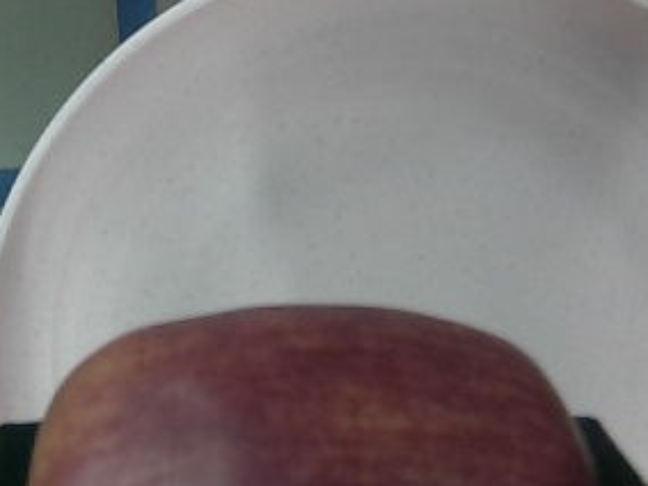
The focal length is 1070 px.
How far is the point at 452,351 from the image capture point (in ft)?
0.44

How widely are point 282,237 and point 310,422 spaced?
14.0cm

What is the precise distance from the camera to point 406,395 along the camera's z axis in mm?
126

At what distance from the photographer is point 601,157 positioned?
0.830 ft

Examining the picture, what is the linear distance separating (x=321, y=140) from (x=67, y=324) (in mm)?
76

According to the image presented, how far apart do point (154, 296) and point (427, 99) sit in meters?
0.08

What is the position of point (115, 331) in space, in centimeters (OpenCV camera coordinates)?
(-5.1, 2.2, 26.2)

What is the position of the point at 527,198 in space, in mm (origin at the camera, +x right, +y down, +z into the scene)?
(48, -11, 258)

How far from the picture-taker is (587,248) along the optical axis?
0.26 m

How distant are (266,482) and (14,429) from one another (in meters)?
0.05

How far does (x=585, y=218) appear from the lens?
0.847ft

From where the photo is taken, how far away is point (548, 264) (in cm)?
26.1

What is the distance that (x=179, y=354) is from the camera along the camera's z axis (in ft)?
0.43

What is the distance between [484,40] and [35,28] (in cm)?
10.7

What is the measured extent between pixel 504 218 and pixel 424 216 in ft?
0.06

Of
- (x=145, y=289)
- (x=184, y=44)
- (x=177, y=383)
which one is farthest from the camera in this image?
(x=145, y=289)

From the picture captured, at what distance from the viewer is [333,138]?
0.836 ft

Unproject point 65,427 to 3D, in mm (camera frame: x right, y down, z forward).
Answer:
(-32, 23, 129)

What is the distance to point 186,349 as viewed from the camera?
0.430ft

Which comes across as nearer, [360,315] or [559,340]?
[360,315]

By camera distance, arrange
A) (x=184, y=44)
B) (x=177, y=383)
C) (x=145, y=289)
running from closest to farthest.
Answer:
(x=177, y=383) → (x=184, y=44) → (x=145, y=289)

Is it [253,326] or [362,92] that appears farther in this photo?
[362,92]
